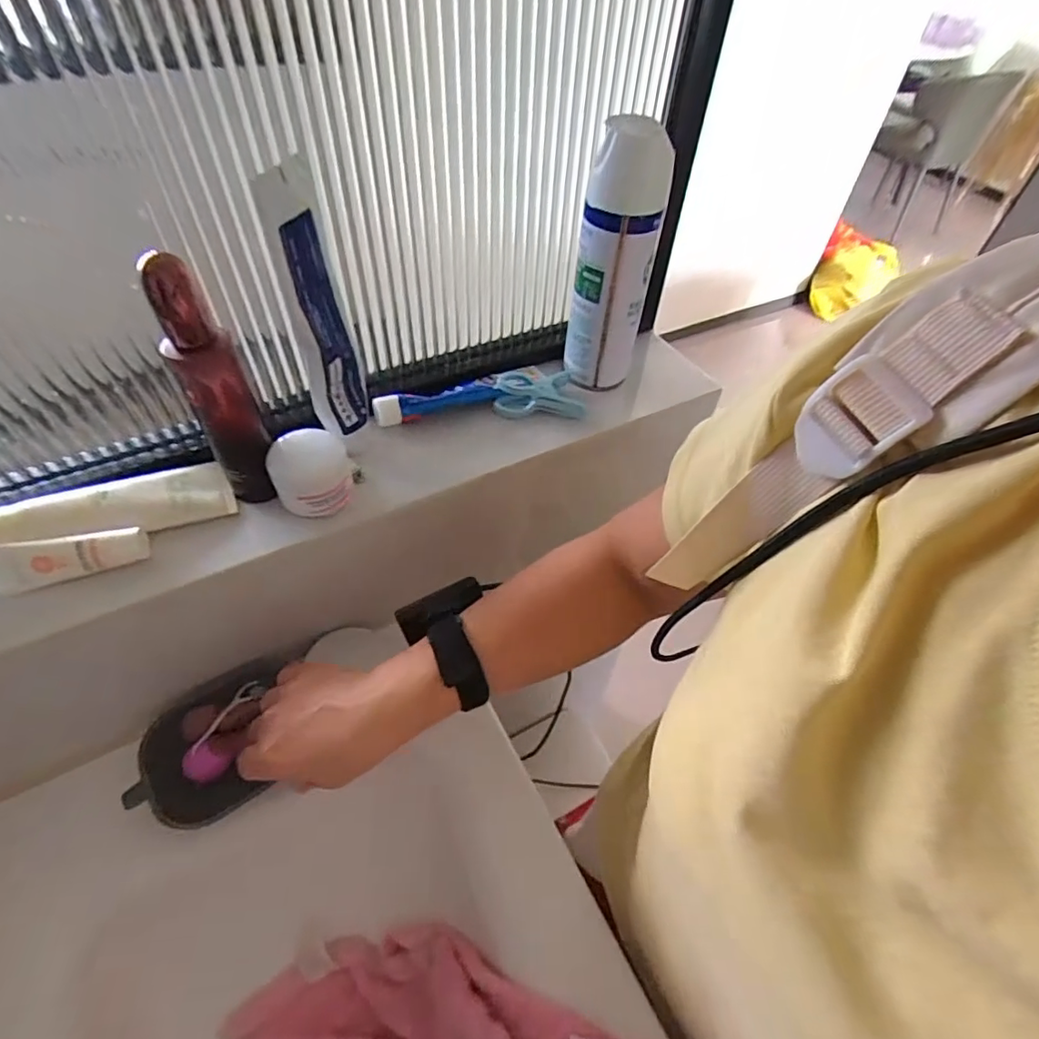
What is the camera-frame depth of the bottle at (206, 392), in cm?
39.2
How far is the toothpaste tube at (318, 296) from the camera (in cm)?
40.9
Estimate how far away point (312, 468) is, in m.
0.414
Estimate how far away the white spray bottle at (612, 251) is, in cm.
48.8
